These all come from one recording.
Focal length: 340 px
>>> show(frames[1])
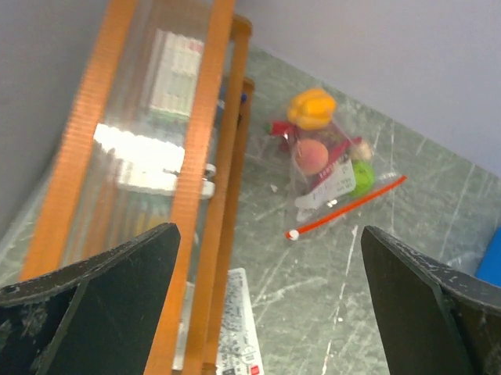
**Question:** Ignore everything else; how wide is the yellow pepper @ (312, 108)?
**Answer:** 0.086 m.

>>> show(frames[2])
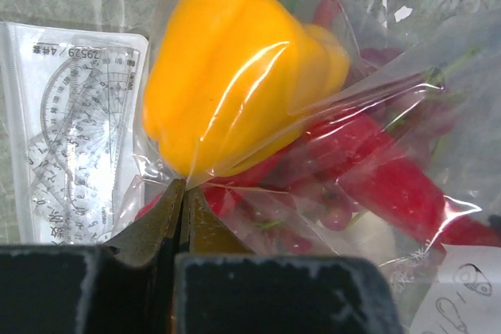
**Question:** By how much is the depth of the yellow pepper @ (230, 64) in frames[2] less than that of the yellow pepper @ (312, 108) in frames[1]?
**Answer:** 0.486 m.

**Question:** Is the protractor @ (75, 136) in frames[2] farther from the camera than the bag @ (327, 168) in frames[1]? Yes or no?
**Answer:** No.

